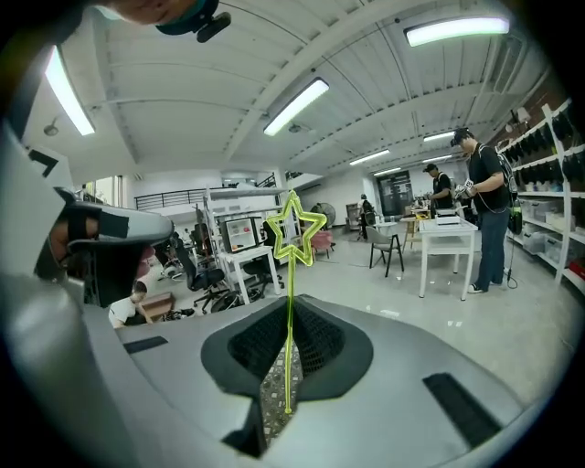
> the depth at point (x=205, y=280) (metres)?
Roughly 1.66 meters.
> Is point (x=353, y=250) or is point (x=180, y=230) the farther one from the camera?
Point (x=180, y=230).
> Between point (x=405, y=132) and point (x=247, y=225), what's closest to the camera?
Point (x=247, y=225).
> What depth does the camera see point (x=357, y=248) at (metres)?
Roughly 3.31 meters.
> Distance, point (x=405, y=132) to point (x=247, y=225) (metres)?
Roughly 4.14 meters.
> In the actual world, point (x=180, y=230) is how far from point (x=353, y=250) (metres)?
Roughly 8.12 meters.
